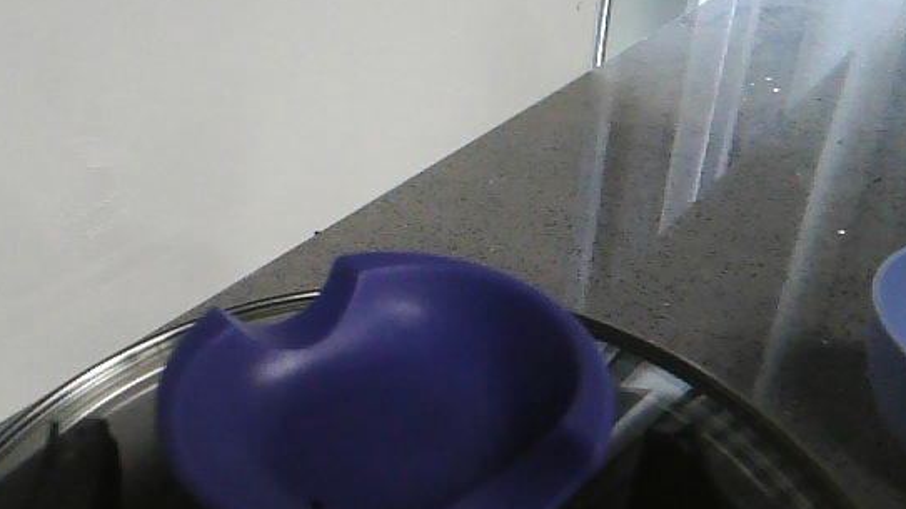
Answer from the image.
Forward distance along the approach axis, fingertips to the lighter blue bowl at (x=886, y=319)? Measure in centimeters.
around 18.5 cm
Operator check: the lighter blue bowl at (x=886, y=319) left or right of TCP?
right
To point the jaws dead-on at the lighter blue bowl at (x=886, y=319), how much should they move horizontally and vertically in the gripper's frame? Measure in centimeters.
19.4 cm to the right / 6.3 cm down
